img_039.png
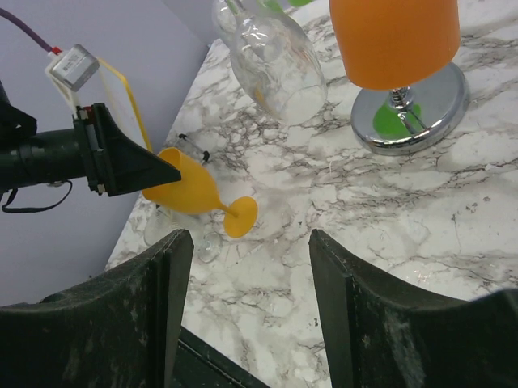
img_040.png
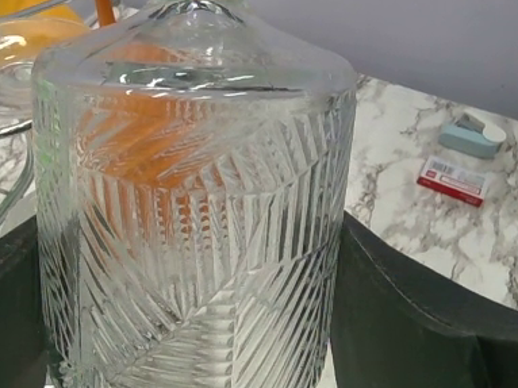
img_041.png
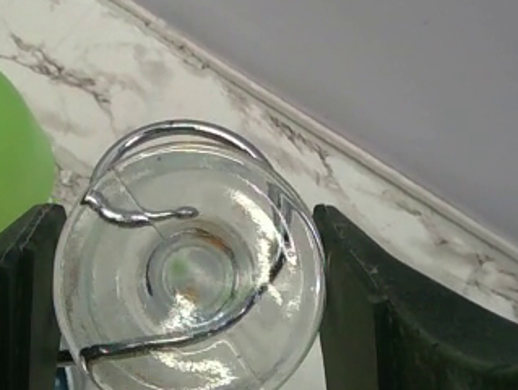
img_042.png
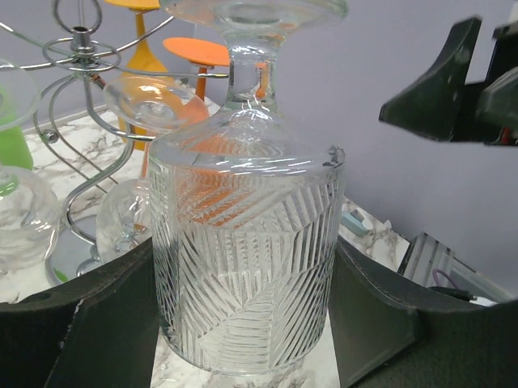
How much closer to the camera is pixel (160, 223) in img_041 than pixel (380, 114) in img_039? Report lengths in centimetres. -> 29.7
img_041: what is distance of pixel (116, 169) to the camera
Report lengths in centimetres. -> 12.9
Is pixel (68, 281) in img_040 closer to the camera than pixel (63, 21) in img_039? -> Yep.
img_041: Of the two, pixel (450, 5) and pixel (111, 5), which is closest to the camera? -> pixel (450, 5)
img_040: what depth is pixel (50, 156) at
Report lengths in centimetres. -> 9.3
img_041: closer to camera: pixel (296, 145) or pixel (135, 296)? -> pixel (135, 296)
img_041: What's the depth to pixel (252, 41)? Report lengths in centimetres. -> 51.8
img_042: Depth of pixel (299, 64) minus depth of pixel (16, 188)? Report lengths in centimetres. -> 46.5
